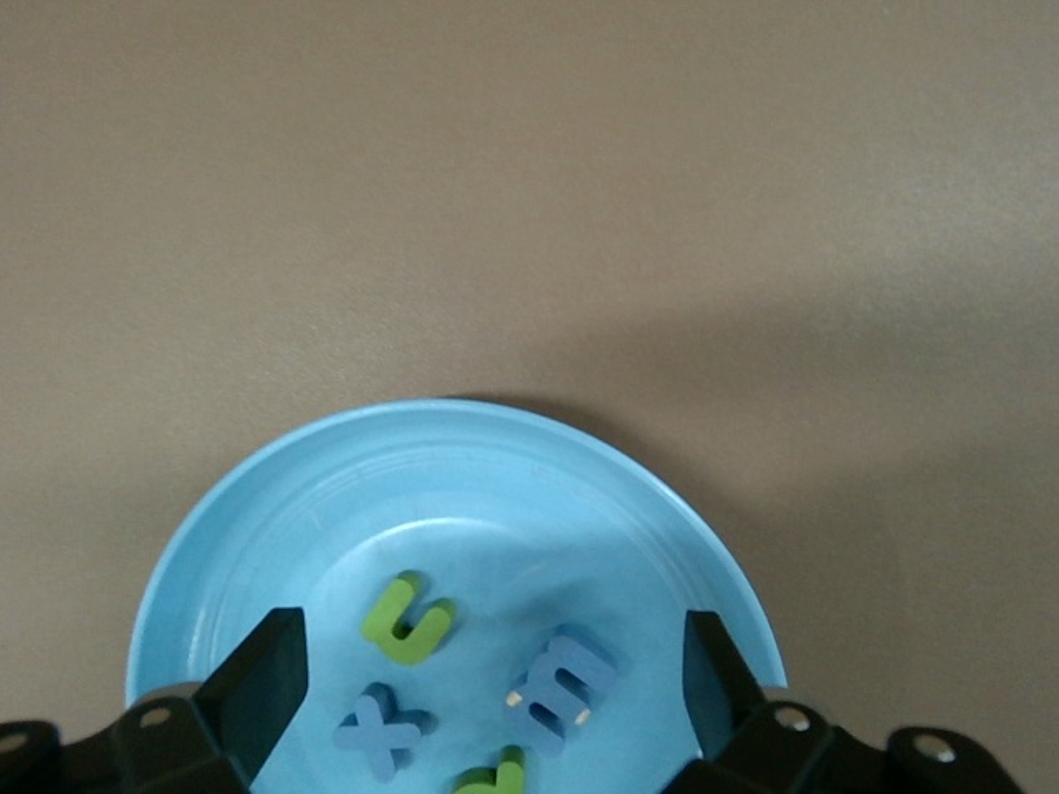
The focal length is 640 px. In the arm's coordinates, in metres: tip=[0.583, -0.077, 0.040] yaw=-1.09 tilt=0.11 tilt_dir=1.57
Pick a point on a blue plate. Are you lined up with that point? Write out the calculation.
Blue plate: at (527, 521)
Where the gripper would land: (515, 594)
Offset right in the picture ≈ 0.004 m
Offset up in the picture ≈ 0.024 m
Picture right, in the arm's axes = (cos(yaw), sin(yaw)) = (cos(-1.09), sin(-1.09)) = (0.462, -0.887)
Picture up, in the arm's axes = (-sin(yaw), cos(yaw)) = (0.887, 0.462)
Move = offset right × picture right + offset up × picture up = 0.004 × (0.462, -0.887) + 0.024 × (0.887, 0.462) = (0.023, 0.008) m
New position = tip + move = (0.583, -0.077) + (0.023, 0.008) = (0.606, -0.069) m
Distance to move = √(0.023² + 0.008²) = 0.024 m
Lined up (within 0.02 m)? 0.024 ≥ 0.02, so no
